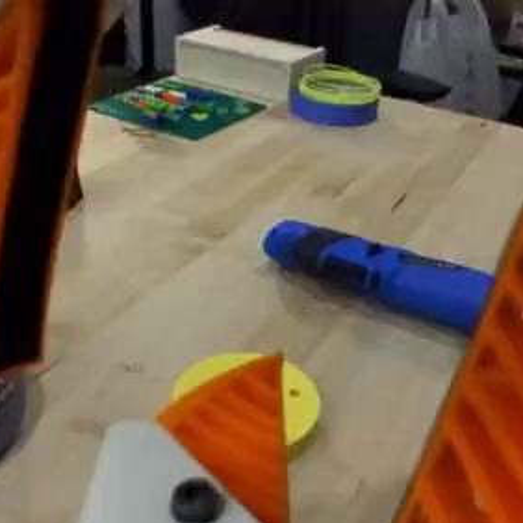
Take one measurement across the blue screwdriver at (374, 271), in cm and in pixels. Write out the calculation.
Real size ≈ 4.1 cm
Opposite edges: (367, 296), (383, 245)
Apparent size = sqrt((383 - 367)^2 + (296 - 245)^2) = 53 px
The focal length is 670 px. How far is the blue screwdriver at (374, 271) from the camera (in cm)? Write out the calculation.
Distance = focal length * real size / apparent size = 670 * 4.1 / 53 = 51.8 cm
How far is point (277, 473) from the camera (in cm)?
12.8
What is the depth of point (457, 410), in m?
0.130
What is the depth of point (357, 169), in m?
0.744
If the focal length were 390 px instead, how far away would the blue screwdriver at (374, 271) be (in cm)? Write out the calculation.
Distance = focal length * real size / apparent size = 390 * 4.1 / 53 = 30.2 cm
